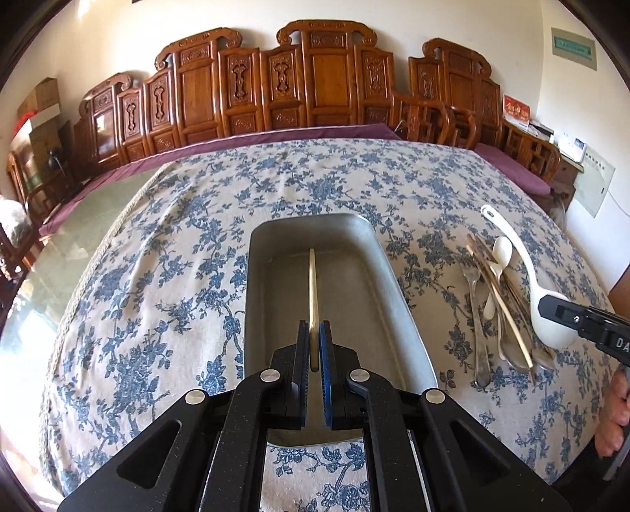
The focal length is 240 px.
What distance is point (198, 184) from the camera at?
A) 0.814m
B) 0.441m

B)

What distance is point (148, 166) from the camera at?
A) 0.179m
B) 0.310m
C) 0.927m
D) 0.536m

C)

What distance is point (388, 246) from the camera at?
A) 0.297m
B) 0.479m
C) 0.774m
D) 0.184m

A)

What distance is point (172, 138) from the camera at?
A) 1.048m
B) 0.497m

A)

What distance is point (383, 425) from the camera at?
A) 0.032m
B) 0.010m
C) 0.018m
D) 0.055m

D)

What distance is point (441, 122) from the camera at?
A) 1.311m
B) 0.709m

B)

